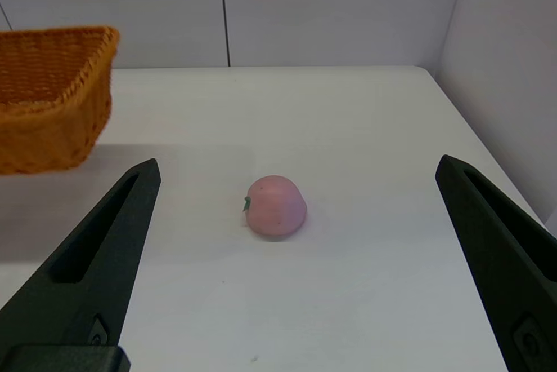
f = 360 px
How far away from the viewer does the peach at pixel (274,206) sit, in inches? Roughly 13.4 in from the viewpoint.
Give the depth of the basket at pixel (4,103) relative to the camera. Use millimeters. It's roughly 451 mm from the lens.
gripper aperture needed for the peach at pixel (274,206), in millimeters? Probably around 61 mm.
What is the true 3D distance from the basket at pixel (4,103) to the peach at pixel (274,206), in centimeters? Looks like 37.3 cm.
